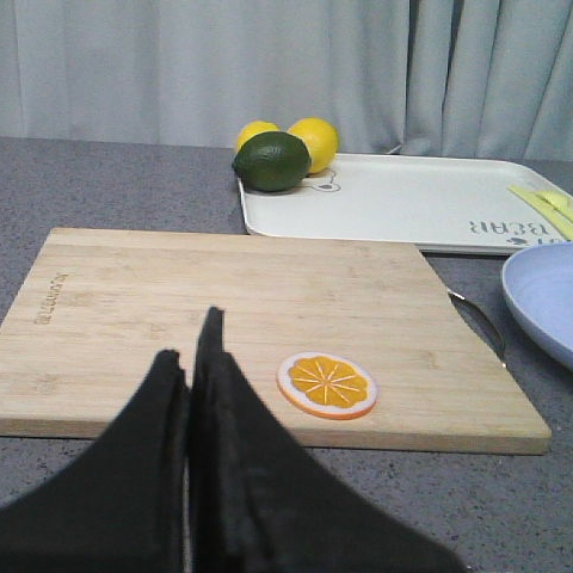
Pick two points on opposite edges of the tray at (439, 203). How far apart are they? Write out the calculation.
Physical span ≈ 32.9 cm
Opposite edges: (241, 195), (533, 209)
Span in the image = √((533 - 241)² + (209 - 195)²) = 292 px
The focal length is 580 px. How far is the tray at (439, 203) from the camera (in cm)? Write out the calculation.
Depth = focal length · physical span / span in the image = 580 · 32.9 / 292 = 65.3 cm
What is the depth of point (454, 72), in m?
0.786
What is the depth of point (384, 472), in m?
0.317
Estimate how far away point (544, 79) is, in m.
0.787
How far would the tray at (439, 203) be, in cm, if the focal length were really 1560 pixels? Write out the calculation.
Depth = focal length · physical span / span in the image = 1560 · 32.9 / 292 = 175.8 cm
